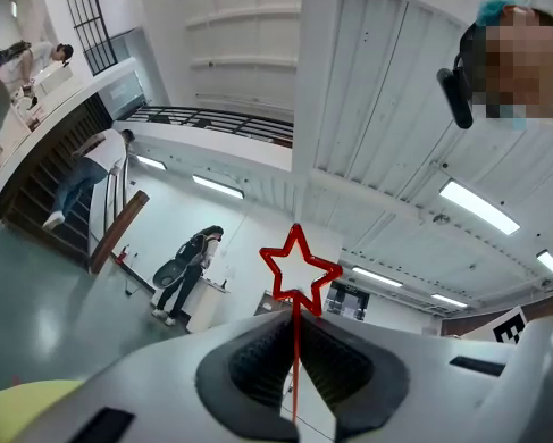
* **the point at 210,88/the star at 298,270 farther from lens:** The point at 210,88.
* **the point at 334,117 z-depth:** 4.8 feet.
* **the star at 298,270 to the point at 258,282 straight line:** 2.1 feet.
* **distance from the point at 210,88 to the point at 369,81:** 21.0 feet.
